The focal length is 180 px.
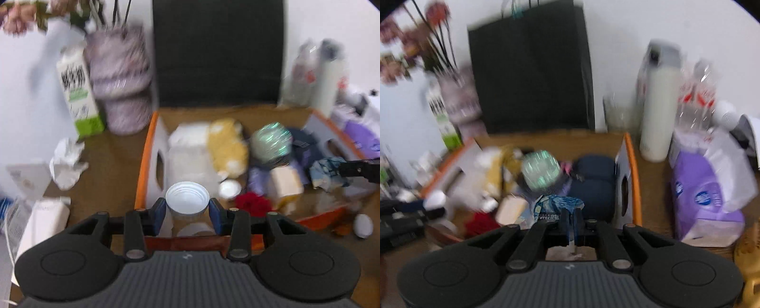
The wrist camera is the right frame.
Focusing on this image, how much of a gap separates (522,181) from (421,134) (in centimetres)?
76.4

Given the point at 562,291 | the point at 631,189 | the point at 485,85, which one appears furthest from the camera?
the point at 485,85

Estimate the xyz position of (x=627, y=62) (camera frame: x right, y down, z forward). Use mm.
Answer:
(128, -244, 331)

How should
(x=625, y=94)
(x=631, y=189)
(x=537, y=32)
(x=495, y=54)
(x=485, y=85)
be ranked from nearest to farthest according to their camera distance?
(x=631, y=189) → (x=537, y=32) → (x=495, y=54) → (x=485, y=85) → (x=625, y=94)

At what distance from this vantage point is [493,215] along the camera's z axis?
24.1cm

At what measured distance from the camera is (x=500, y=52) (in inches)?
10.75

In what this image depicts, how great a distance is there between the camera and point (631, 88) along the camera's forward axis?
0.369 meters

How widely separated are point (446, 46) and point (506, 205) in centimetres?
39.8

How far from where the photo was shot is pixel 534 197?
0.898 feet

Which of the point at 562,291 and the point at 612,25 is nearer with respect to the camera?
the point at 562,291

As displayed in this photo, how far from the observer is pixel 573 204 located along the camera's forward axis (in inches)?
5.86

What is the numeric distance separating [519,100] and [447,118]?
0.919 feet

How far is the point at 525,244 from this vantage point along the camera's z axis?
0.070m

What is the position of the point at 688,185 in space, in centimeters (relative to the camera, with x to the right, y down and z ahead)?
(15.8, 1.9, 20.1)

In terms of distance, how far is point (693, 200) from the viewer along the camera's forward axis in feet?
0.582

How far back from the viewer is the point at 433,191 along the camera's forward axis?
0.240 metres

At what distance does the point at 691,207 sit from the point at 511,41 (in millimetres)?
398

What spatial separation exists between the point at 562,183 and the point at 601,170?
0.220 ft

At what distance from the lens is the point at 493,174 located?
0.280 meters

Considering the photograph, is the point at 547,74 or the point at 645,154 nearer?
the point at 547,74

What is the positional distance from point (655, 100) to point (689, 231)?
215 mm

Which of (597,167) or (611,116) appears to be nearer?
(597,167)

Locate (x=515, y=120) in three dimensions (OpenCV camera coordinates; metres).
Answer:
(-0.123, -0.112, 0.366)
